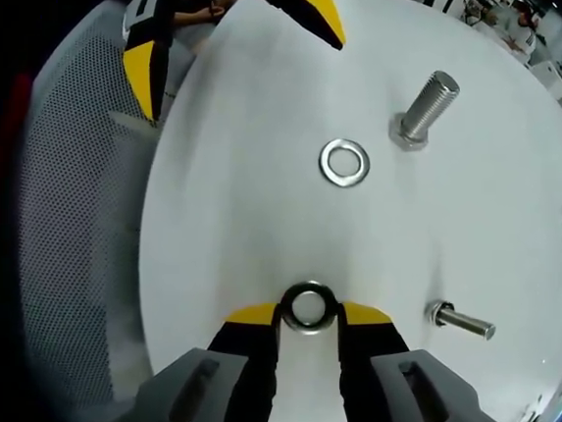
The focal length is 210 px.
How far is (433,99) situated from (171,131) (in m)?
0.202

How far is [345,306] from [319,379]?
0.071 m

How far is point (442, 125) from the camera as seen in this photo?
0.132m

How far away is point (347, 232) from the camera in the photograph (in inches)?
5.00

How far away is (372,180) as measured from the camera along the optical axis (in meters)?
0.131

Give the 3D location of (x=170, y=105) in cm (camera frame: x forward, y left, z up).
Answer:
(17.4, 11.7, 10.8)

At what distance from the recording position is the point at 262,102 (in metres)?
0.154

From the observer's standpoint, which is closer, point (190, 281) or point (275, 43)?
point (190, 281)

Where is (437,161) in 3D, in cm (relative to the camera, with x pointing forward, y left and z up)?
(12.7, -12.3, 4.0)

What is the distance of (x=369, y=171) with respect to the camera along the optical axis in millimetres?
132

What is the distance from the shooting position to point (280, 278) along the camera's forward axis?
0.416 ft

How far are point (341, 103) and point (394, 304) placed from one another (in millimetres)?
155

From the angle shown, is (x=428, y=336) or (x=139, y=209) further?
(x=139, y=209)

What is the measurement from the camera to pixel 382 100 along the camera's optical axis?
0.142m

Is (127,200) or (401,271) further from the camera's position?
(127,200)

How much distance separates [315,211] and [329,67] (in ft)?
0.447

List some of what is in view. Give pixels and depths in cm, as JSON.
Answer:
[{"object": "large bolt", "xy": [426, 106], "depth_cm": 9.2}, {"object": "small bolt", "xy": [460, 319], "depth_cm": 7.6}, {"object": "loose washer", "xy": [344, 163], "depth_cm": 13.5}]

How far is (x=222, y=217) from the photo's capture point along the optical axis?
139 millimetres
